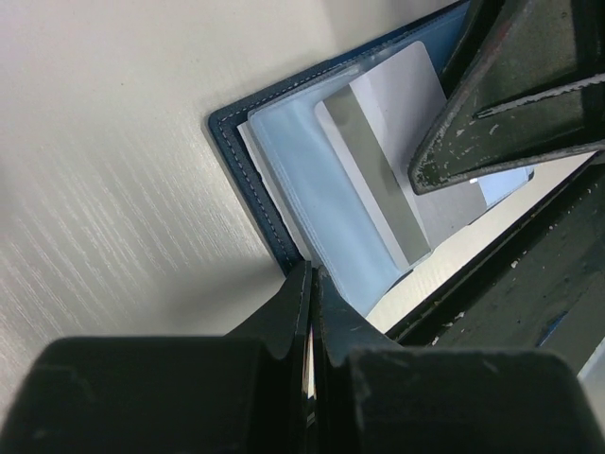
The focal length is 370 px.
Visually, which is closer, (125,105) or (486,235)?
(125,105)

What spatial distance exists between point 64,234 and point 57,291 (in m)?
0.018

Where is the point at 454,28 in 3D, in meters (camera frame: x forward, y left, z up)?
(0.171, -0.069, 0.093)

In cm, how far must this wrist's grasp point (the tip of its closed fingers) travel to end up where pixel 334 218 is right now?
2.5

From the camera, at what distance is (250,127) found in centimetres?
13.3

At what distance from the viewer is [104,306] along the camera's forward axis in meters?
0.119

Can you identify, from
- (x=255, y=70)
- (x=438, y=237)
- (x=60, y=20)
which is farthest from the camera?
(x=438, y=237)

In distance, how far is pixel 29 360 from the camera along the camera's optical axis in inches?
4.35

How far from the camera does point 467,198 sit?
0.597ft

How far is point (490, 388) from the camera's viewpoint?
31 millimetres

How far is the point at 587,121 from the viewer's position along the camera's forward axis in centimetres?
12.7

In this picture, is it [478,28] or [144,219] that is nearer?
[144,219]

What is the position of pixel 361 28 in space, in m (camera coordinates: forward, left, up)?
(0.160, -0.024, 0.087)

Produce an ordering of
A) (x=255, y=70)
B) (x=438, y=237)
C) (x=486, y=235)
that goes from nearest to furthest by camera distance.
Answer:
1. (x=255, y=70)
2. (x=438, y=237)
3. (x=486, y=235)

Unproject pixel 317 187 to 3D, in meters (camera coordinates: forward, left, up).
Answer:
(0.146, -0.004, 0.016)

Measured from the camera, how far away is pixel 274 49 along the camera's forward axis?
14.1 cm

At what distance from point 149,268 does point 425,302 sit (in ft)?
0.466

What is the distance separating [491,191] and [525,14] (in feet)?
0.314

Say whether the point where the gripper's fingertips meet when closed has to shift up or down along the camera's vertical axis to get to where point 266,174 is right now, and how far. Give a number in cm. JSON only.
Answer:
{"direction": "up", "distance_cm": 3.9}

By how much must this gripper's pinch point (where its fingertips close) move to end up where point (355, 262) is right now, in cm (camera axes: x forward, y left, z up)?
(0.7, -2.0, 0.4)

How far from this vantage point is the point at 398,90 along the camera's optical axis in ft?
0.516

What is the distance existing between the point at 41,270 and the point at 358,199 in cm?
11.3

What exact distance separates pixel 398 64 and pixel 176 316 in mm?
135

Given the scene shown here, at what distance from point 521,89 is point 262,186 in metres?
0.096

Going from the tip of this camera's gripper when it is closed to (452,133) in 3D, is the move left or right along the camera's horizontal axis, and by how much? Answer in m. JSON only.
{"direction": "right", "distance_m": 0.052}

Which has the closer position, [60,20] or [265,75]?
[60,20]

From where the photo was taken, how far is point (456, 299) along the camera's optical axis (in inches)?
8.29
